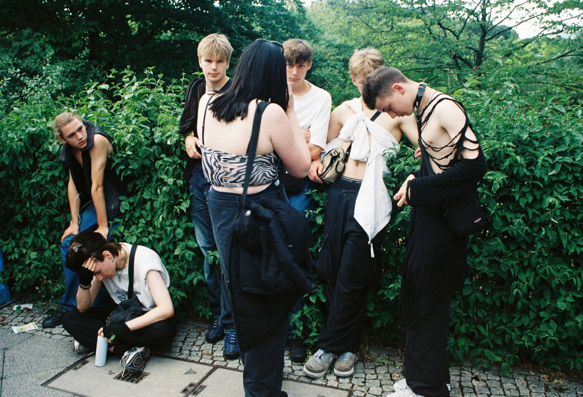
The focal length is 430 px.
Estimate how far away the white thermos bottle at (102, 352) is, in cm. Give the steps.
Edge pixels: (102, 336), (99, 366)
Actual size: about 22.8 cm
Size in the image = sqrt((102 - 99)^2 + (366 - 336)^2) = 30 px
Depth = focal length * actual size / size in the image = 430 * 22.8 / 30 = 326.8 cm
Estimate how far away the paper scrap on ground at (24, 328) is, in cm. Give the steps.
Edge pixels: (12, 330), (36, 325)
Actual size: about 21.9 cm
Size in the image = sqrt((36 - 12)^2 + (330 - 325)^2) = 25 px
Depth = focal length * actual size / size in the image = 430 * 21.9 / 25 = 376.7 cm
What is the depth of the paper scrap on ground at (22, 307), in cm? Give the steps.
Edge pixels: (13, 307), (32, 305)
Actual size: about 19.6 cm
Size in the image = sqrt((32 - 13)^2 + (307 - 305)^2) = 19 px
Depth = focal length * actual size / size in the image = 430 * 19.6 / 19 = 443.6 cm
